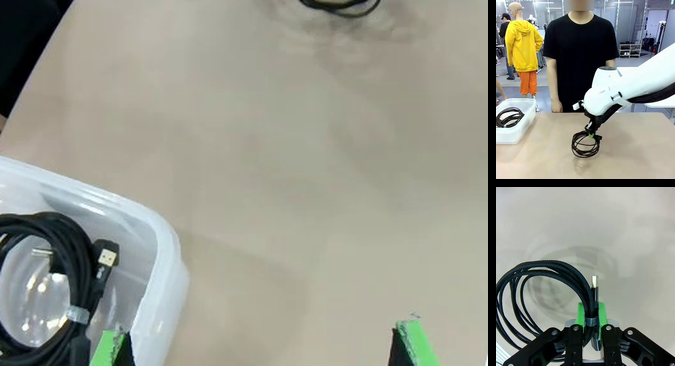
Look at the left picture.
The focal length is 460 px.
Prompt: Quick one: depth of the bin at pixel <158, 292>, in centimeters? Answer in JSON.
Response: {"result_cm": 31.2}

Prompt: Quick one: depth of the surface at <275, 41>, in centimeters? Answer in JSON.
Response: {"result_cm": 51.5}

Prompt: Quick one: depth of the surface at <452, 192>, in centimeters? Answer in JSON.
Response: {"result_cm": 41.0}

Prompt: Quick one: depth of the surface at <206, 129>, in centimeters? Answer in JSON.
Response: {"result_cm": 48.5}

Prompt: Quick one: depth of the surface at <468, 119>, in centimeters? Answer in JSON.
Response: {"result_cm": 43.5}

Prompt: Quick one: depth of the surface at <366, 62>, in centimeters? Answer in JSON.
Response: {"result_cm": 48.2}

